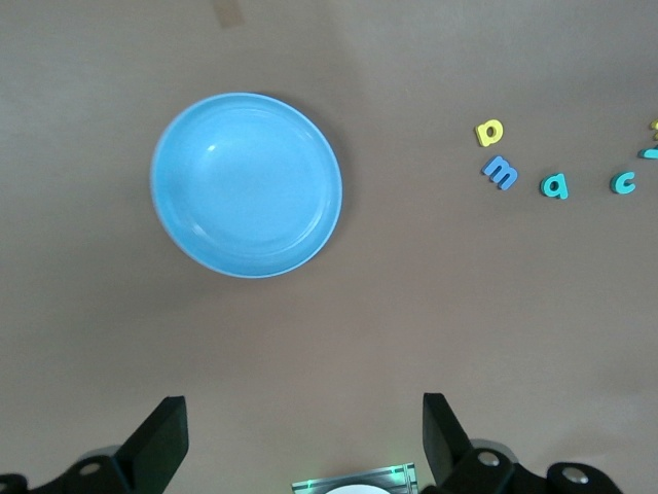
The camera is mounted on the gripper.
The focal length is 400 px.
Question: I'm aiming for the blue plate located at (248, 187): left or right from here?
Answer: left

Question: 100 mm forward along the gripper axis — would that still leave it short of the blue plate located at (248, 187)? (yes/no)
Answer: Yes.

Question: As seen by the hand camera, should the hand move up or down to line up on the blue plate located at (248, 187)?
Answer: up

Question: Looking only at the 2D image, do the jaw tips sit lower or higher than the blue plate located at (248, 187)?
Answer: Lower.

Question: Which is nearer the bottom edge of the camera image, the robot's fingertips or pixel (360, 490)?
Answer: Pixel (360, 490).

